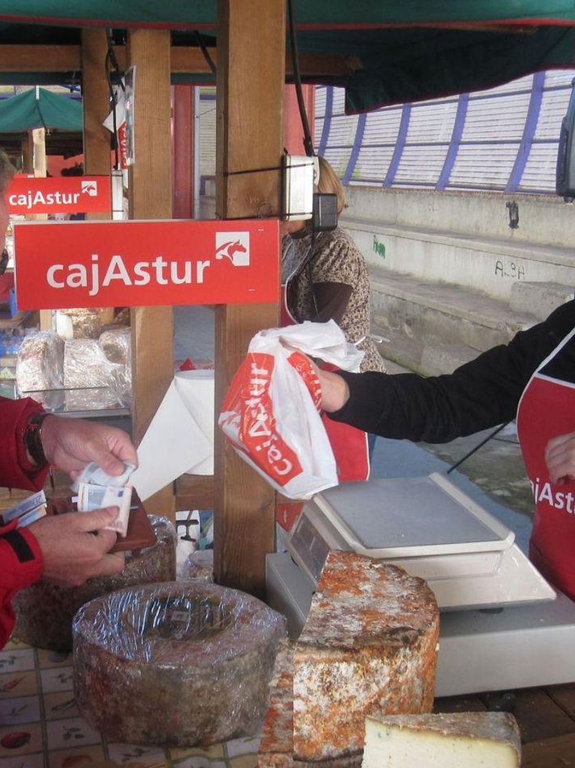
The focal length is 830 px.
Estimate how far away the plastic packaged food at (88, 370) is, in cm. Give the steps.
Edges: (91, 339), (91, 411)
Actual span: about 34.5 cm
Apparent span = 411 - 339 = 72 px
Distance from the camera = focal length * actual span / apparent span = 830 * 34.5 / 72 = 397.7 cm
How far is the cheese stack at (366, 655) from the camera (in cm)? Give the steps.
Edges: (341, 550), (341, 756)
Actual span: about 23.6 cm
Apparent span = 756 - 550 = 206 px
Distance from the camera = focal length * actual span / apparent span = 830 * 23.6 / 206 = 95.1 cm
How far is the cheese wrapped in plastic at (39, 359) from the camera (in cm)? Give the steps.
Edges: (39, 330), (39, 392)
Actual span: about 30.1 cm
Apparent span = 392 - 330 = 62 px
Distance from the camera = focal length * actual span / apparent span = 830 * 30.1 / 62 = 403.0 cm
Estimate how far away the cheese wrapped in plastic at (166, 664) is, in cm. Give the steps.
Edges: (73, 635), (285, 635)
Actual span: about 33.5 cm
Apparent span = 285 - 73 = 212 px
Distance from the camera = focal length * actual span / apparent span = 830 * 33.5 / 212 = 131.2 cm
